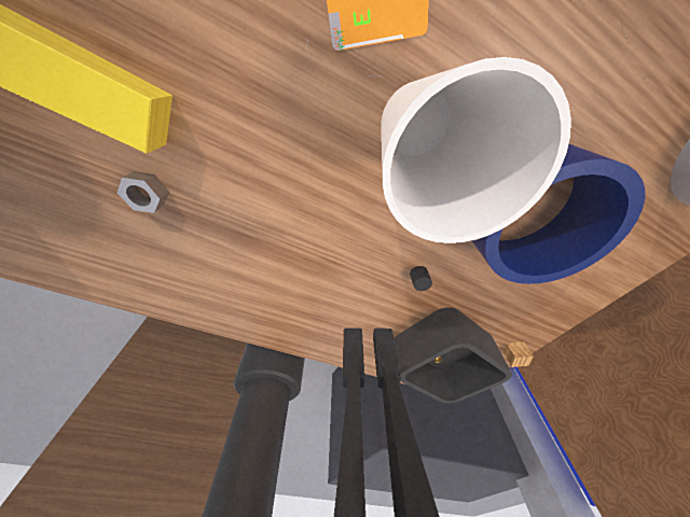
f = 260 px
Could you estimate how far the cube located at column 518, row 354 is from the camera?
About 310 mm.
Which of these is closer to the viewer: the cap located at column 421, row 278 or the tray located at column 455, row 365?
The cap sits closer.
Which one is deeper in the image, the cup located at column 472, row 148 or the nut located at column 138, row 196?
My answer is the nut.
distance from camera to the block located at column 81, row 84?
The block located at column 81, row 84 sits about 143 mm away.
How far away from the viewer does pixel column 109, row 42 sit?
151 mm or so.
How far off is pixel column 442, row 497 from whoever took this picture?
I'd estimate 1367 mm.
